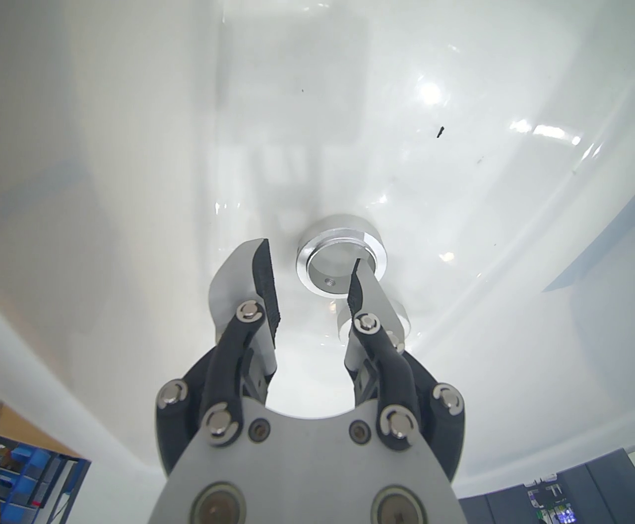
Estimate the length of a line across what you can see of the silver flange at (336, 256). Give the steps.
Physical size ≈ 4.9 cm
Endpoints: (299, 276), (378, 235)
Size in the image = sqrt((378 - 299)^2 + (276 - 235)^2) = 89 px
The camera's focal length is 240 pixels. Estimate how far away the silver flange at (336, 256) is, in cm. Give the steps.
Depth = focal length * physical size / size in the image = 240 * 4.9 / 89 = 13.2 cm
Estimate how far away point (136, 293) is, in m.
0.156
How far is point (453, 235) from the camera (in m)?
0.134
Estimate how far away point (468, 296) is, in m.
0.166
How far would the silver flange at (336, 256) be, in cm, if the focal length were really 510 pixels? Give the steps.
Depth = focal length * physical size / size in the image = 510 * 4.9 / 89 = 28.1 cm
